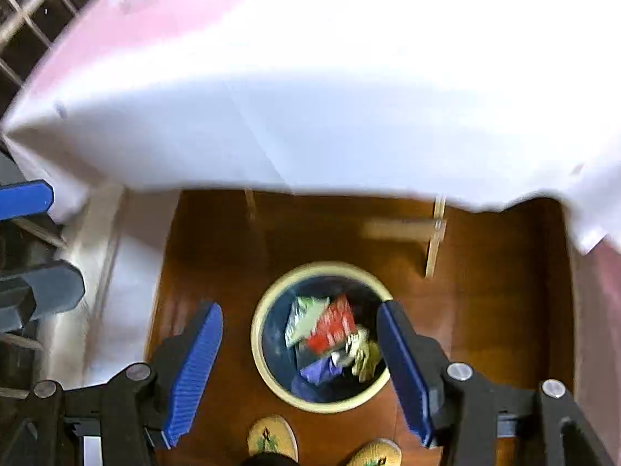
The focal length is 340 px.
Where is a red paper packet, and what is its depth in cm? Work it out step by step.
Position in the image: (336, 325)
Endpoints: (305, 345), (351, 311)
Size in the image = √((351 − 305)² + (345 − 311)²) = 57 px
True size ≈ 10.9 cm
Distance = focal length × true size / size in the image = 340 × 10.9 / 57 = 65.0 cm
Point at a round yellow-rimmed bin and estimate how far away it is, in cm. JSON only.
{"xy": [317, 278], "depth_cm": 57.1}
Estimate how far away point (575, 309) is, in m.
0.395
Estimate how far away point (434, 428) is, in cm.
6.6
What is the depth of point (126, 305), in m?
0.678
